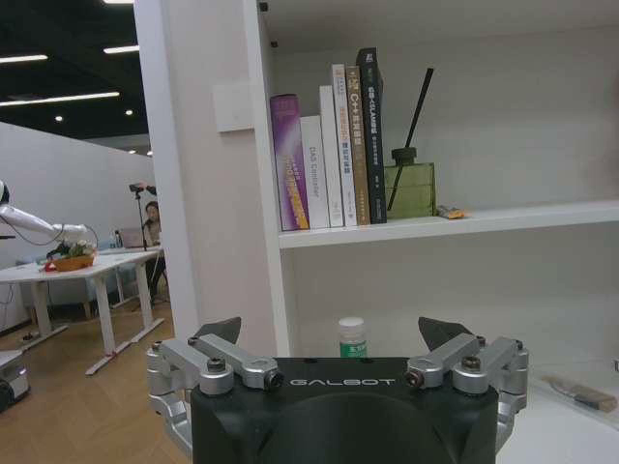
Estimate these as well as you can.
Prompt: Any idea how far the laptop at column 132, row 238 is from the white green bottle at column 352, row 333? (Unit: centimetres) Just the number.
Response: 440.9

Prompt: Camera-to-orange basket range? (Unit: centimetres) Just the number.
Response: 287.1

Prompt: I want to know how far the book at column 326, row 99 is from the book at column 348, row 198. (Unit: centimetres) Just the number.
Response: 15.0

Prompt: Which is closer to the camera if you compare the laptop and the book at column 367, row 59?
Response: book

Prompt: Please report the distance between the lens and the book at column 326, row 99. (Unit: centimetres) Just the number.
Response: 55.9

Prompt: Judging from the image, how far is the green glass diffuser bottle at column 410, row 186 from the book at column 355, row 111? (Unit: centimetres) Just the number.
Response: 15.9

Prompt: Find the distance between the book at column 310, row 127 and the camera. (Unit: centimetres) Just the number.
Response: 56.9

